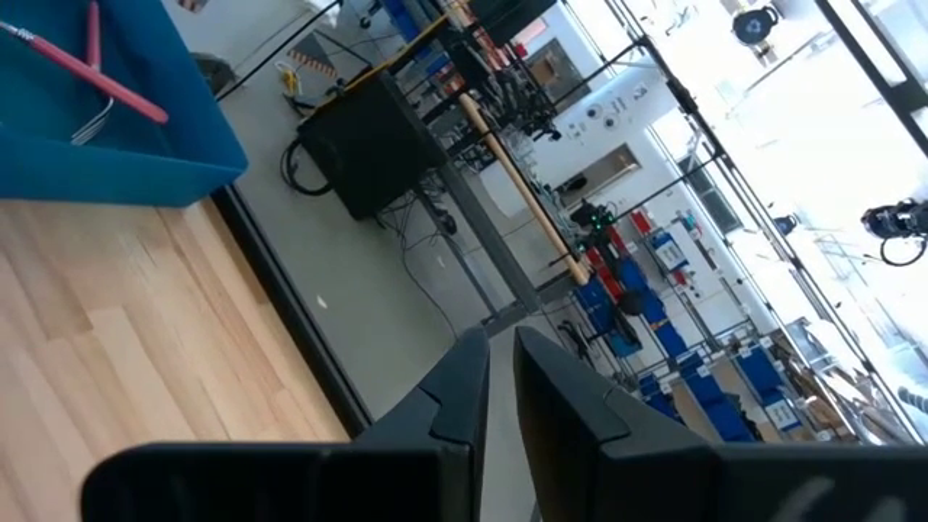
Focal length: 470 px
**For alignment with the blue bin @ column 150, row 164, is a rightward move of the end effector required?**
No

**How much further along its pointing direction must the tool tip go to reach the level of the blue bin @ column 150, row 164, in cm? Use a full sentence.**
Projected onto the approach axis, the distance from the fingertips to the blue bin @ column 150, row 164 comes to 23.5 cm.

